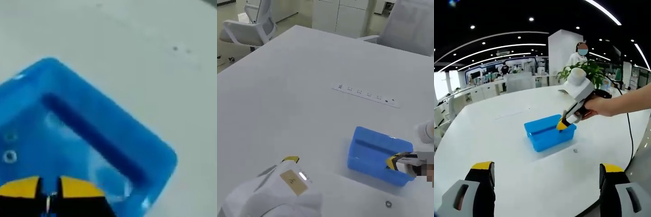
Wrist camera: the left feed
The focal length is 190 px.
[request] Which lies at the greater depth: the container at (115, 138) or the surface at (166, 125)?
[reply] the surface at (166, 125)
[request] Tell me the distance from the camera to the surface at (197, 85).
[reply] 31 cm
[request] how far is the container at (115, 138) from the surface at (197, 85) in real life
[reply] 20 cm
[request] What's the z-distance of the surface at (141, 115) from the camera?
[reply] 24 cm
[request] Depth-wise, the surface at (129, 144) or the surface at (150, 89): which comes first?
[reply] the surface at (129, 144)
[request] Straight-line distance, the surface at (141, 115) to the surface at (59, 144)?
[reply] 11 cm
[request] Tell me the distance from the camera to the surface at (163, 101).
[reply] 27 cm
